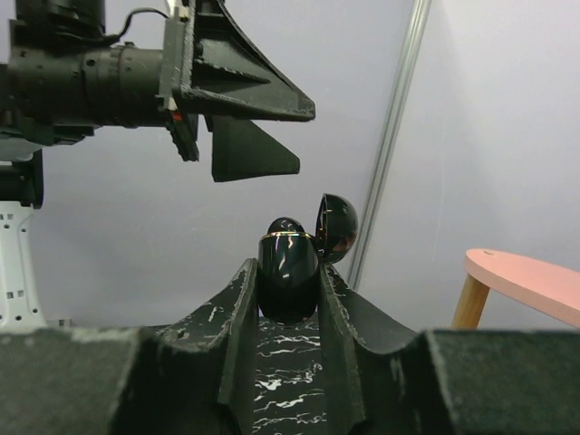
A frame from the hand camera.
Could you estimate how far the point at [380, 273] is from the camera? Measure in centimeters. 100 cm.
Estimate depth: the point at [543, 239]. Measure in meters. 0.65 m.
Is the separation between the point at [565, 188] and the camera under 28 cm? no
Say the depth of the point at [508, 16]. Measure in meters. Around 0.71 m.
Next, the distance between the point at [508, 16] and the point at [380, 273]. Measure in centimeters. approx 66 cm
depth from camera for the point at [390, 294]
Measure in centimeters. About 97 cm from the camera.
